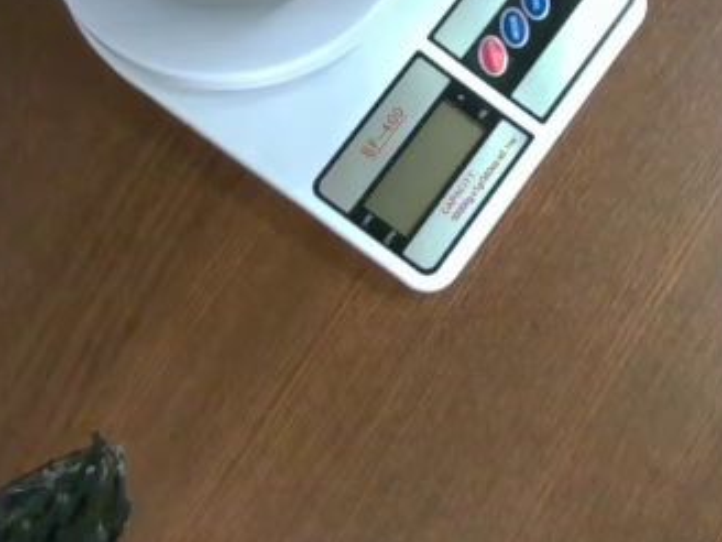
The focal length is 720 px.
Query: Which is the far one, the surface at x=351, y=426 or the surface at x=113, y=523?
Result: the surface at x=351, y=426
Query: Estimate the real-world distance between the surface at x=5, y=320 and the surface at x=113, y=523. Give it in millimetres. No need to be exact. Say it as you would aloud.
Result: two hundred twenty-nine millimetres
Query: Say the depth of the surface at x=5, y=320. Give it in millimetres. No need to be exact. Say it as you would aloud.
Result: three hundred four millimetres
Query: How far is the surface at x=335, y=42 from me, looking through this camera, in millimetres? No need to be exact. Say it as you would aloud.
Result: two hundred sixty-seven millimetres
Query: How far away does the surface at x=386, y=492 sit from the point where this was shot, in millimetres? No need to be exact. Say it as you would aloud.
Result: two hundred seventy-two millimetres
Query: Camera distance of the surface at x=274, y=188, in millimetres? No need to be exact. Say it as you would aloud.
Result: two hundred seventy-five millimetres
